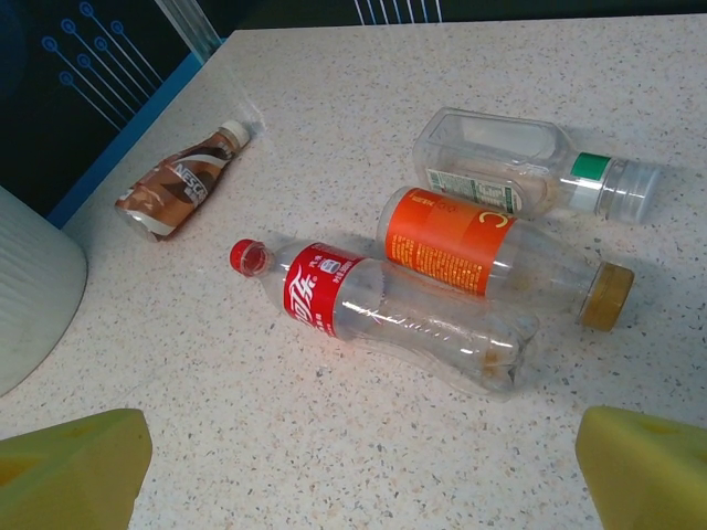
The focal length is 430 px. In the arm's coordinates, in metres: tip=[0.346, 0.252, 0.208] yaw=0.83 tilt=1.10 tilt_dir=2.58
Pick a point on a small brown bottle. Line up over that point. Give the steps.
Small brown bottle: pixel (182, 188)
Going straight down, the gripper lands at: (474, 514)
Offset right in the image ≈ -0.242 m
Offset up in the image ≈ 0.295 m
Image right, in the arm's axes = (cos(yaw), sin(yaw)) = (cos(0.83), sin(0.83)) = (0.675, 0.738)
Image up, in the arm's axes = (-sin(yaw), cos(yaw)) = (-0.738, 0.675)
Move = offset right * image right + offset up * image up = -0.242 * (0.675, 0.738) + 0.295 * (-0.738, 0.675) = (-0.381, 0.021) m
New position = tip + move = (0.346, 0.252) + (-0.381, 0.021) = (-0.035, 0.273) m
Length of the move = sqrt((-0.381)^2 + 0.021^2) = 0.382 m
Already lined up (within 0.02 m)? 0.382 >= 0.02, so no
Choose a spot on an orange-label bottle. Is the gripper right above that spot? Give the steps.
Orange-label bottle: pixel (475, 248)
Going straight down, the gripper lands at: (474, 514)
Offset right in the image ≈ 0.029 m
Offset up in the image ≈ 0.139 m
Image right, in the arm's axes = (cos(yaw), sin(yaw)) = (cos(0.83), sin(0.83)) = (0.675, 0.738)
Image up, in the arm's axes = (-sin(yaw), cos(yaw)) = (-0.738, 0.675)
Move = offset right * image right + offset up * image up = 0.029 * (0.675, 0.738) + 0.139 * (-0.738, 0.675) = (-0.083, 0.115) m
New position = tip + move = (0.346, 0.252) + (-0.083, 0.115) = (0.263, 0.367) m
Length of the move = sqrt((-0.083)^2 + 0.115^2) = 0.142 m
Lined up (within 0.02 m)? 0.142 >= 0.02, so no
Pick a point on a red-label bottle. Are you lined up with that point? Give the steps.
Red-label bottle: pixel (387, 310)
Going straight down, the gripper lands at: (474, 514)
Offset right in the image ≈ -0.033 m
Offset up in the image ≈ 0.115 m
Image right, in the arm's axes = (cos(yaw), sin(yaw)) = (cos(0.83), sin(0.83)) = (0.675, 0.738)
Image up, in the arm's axes = (-sin(yaw), cos(yaw)) = (-0.738, 0.675)
Move = offset right * image right + offset up * image up = -0.033 * (0.675, 0.738) + 0.115 * (-0.738, 0.675) = (-0.107, 0.053) m
New position = tip + move = (0.346, 0.252) + (-0.107, 0.053) = (0.239, 0.305) m
Length of the move = sqrt((-0.107)^2 + 0.053^2) = 0.119 m
Lined up (within 0.02 m)? 0.119 >= 0.02, so no
